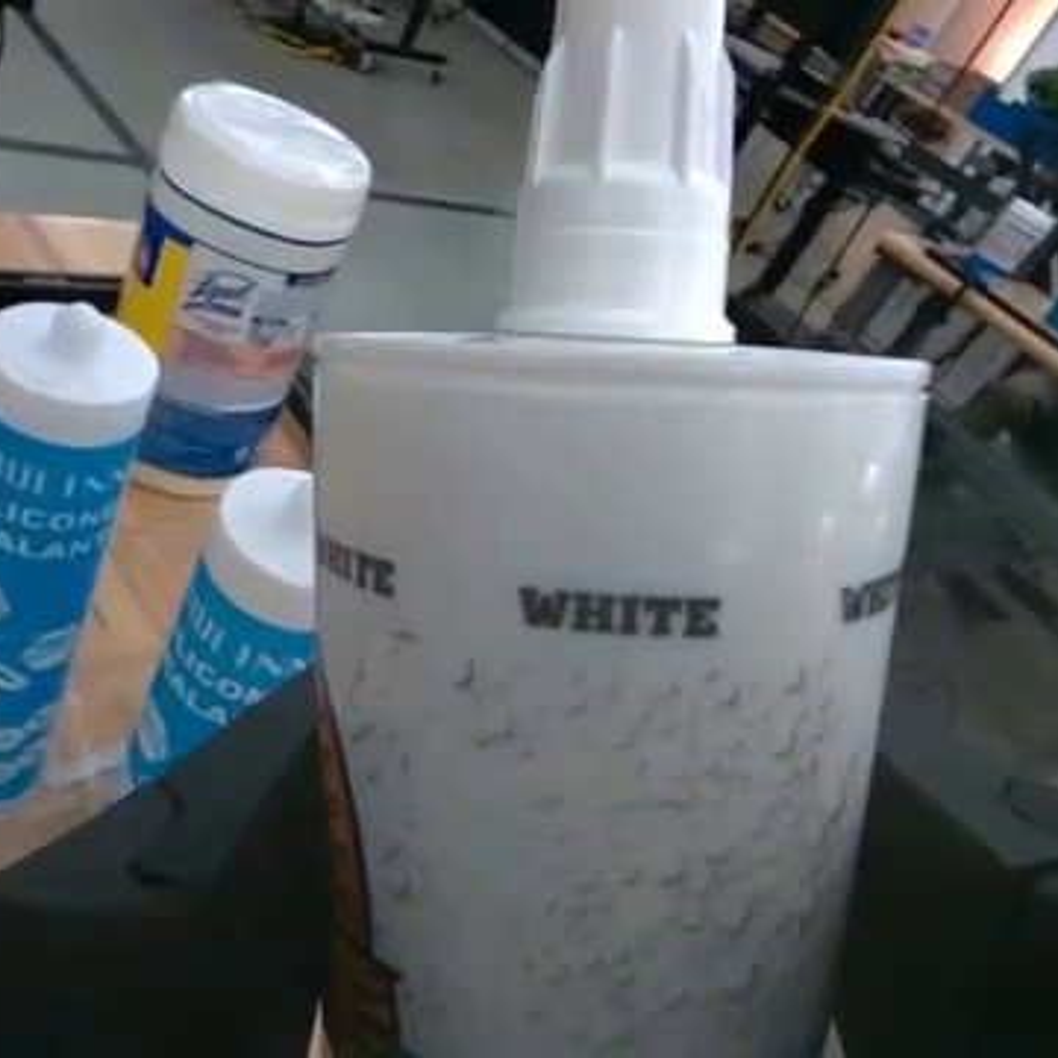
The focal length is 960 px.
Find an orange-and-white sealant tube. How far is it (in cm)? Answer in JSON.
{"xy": [615, 771], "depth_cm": 6.6}
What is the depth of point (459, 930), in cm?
7.1
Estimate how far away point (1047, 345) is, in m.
2.286
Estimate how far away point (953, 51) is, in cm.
379.5
